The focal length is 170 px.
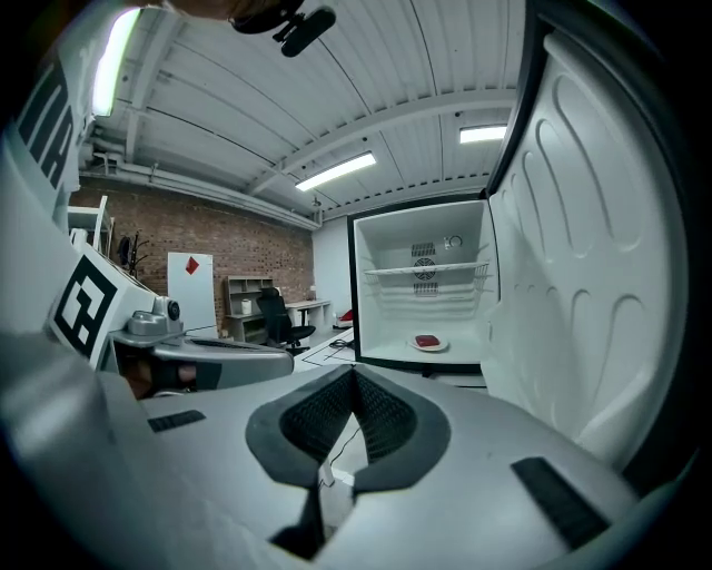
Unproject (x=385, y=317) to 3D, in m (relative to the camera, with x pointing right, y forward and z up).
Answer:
(0.124, 0.660, -0.146)

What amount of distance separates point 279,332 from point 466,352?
217.4 centimetres

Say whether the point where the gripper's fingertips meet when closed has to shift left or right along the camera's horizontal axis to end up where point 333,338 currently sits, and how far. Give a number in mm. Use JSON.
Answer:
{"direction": "left", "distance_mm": 102}

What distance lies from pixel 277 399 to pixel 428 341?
1.669ft

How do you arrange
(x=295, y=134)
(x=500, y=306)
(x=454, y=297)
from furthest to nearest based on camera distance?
1. (x=295, y=134)
2. (x=454, y=297)
3. (x=500, y=306)

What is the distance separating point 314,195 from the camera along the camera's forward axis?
3102mm

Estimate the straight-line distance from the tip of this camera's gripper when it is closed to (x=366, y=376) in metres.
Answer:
0.022

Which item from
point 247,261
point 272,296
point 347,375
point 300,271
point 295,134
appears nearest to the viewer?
point 347,375

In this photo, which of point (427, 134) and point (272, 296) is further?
point (272, 296)

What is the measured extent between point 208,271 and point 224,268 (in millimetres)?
824

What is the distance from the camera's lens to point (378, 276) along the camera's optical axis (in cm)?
64.3

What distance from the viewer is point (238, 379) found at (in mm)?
87

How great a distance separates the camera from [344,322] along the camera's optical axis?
3.043m

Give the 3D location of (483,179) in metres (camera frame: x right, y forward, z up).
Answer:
(2.431, 2.418, 1.925)

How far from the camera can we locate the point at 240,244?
2.570 m

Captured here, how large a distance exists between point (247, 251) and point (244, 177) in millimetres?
1271

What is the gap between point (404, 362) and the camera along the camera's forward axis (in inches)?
17.06

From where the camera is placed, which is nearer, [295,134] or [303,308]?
[295,134]

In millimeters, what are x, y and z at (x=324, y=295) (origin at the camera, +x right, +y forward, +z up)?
(-755, 4103, -348)

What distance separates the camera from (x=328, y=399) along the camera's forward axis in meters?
0.079

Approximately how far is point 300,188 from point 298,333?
6.968ft

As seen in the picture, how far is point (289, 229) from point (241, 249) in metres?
1.310

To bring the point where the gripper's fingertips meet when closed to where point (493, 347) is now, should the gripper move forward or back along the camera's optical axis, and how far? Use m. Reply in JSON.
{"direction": "forward", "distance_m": 0.171}

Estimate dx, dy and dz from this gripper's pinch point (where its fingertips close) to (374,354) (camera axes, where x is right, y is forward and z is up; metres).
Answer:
(0.066, 0.371, -0.166)

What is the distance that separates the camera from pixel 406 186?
9.940 ft

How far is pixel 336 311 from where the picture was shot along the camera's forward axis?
12.944 feet
